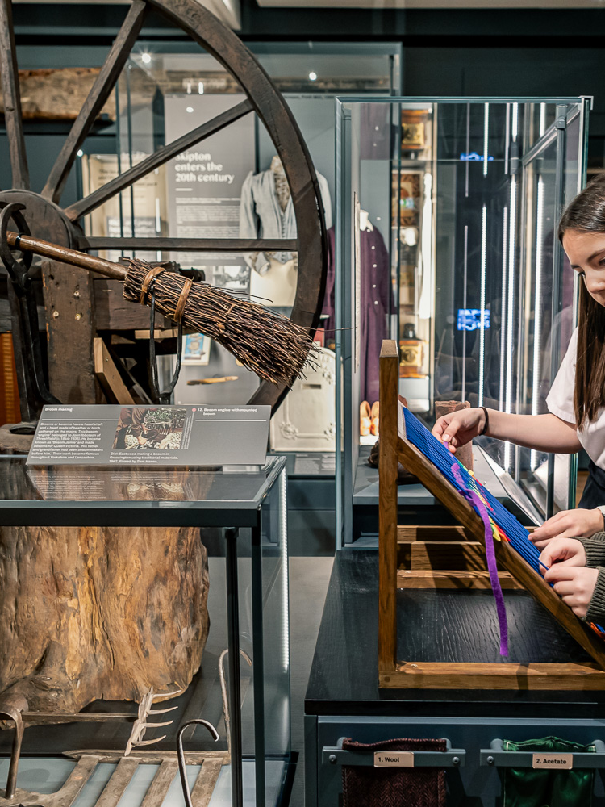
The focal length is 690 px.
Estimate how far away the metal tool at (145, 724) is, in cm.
133.0
